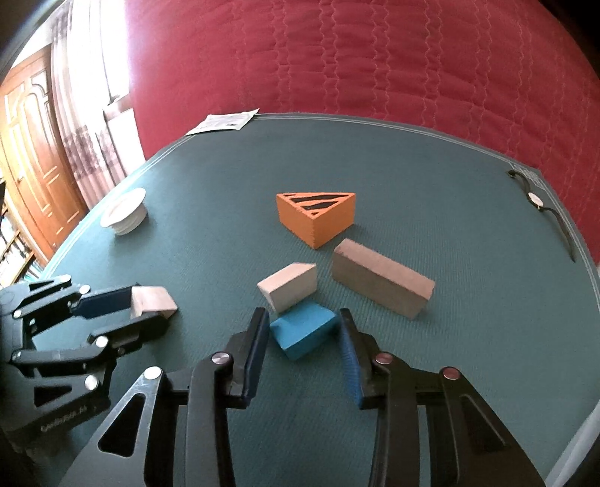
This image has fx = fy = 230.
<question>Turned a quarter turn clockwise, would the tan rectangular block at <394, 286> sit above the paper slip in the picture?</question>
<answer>no</answer>
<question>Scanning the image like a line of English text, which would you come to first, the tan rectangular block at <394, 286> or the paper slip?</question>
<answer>the paper slip</answer>
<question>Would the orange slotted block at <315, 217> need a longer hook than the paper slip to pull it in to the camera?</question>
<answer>no</answer>
